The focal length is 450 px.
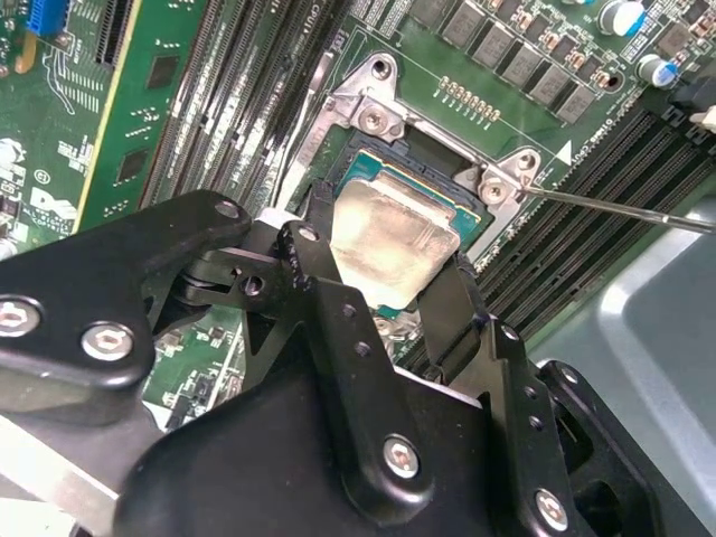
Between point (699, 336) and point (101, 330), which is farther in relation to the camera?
point (699, 336)

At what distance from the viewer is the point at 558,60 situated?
0.13 m

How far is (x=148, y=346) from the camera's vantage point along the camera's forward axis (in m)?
0.06

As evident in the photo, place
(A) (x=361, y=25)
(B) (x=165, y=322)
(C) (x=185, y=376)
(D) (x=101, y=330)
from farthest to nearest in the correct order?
(C) (x=185, y=376) > (A) (x=361, y=25) > (B) (x=165, y=322) > (D) (x=101, y=330)

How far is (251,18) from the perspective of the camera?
0.12 m

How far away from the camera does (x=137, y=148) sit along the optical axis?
0.414ft

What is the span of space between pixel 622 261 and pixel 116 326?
0.559 ft

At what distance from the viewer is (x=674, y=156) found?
0.14m

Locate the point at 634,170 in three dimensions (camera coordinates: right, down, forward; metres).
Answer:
(0.092, -0.032, 0.145)

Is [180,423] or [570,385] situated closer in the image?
[570,385]

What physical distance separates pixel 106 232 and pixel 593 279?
0.540ft

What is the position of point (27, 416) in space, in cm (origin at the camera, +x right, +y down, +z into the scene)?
(-4.1, 1.9, 5.5)

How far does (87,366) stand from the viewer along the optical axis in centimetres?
5.6

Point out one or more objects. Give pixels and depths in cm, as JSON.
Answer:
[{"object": "cpu", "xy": [394, 239], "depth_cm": 14.4}]

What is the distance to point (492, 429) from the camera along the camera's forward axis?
0.281 ft

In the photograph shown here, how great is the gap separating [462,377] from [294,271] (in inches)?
2.05

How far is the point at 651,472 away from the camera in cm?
9.0

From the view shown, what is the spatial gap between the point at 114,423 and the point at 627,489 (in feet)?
0.31
